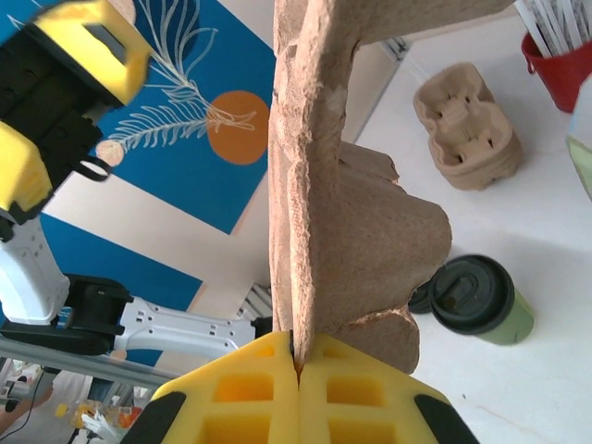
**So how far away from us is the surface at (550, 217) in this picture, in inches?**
Roughly 18.3 inches.

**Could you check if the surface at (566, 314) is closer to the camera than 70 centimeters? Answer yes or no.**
Yes.

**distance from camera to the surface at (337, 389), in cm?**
Roughly 7.1 centimeters.

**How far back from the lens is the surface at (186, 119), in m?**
Roughly 0.760 meters.

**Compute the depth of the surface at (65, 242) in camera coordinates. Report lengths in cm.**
Roughly 70.8 centimeters.

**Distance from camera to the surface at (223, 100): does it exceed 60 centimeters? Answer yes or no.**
Yes.

